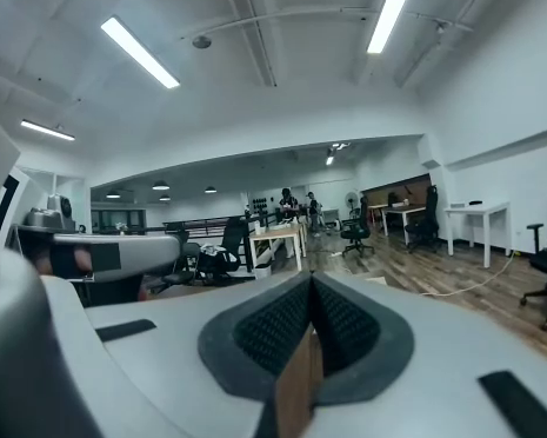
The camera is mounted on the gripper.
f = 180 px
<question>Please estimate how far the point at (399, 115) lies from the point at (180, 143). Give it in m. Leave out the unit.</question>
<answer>3.96</answer>
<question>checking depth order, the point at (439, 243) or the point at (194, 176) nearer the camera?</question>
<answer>point at (439, 243)</answer>
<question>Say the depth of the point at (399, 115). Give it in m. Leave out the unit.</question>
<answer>2.16</answer>
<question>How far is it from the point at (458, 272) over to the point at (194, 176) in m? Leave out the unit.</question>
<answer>6.38</answer>
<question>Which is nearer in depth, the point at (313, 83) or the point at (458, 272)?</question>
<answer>point at (458, 272)</answer>
